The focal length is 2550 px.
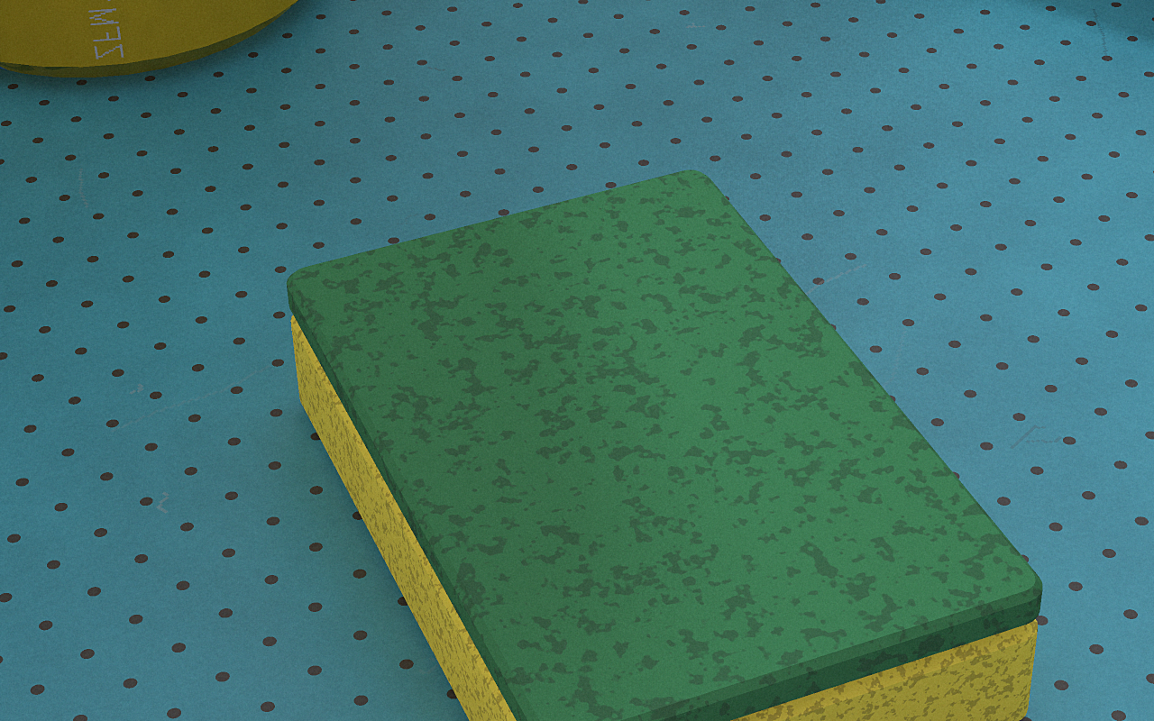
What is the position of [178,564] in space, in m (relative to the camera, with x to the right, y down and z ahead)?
(-0.057, 0.029, 0.364)

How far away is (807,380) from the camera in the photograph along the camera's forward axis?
1.163 ft

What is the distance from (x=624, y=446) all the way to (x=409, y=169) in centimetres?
11.4

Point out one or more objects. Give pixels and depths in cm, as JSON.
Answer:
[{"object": "sponge", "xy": [652, 477], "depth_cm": 33.9}]

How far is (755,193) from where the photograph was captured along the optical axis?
435 millimetres

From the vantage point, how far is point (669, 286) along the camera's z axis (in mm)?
373

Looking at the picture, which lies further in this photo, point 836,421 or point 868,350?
point 868,350

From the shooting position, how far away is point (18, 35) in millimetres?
458

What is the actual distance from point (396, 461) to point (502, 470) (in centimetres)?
1.5

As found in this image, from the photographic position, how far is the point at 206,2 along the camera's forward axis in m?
0.461

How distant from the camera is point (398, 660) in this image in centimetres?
34.8

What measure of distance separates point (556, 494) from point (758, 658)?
0.040 m

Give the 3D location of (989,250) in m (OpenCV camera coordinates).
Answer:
(0.068, -0.018, 0.420)

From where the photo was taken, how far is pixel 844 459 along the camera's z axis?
341 millimetres

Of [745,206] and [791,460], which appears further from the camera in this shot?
[745,206]

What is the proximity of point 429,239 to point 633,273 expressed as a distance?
32 mm

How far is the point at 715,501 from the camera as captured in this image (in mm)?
335

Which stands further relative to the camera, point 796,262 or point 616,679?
point 796,262
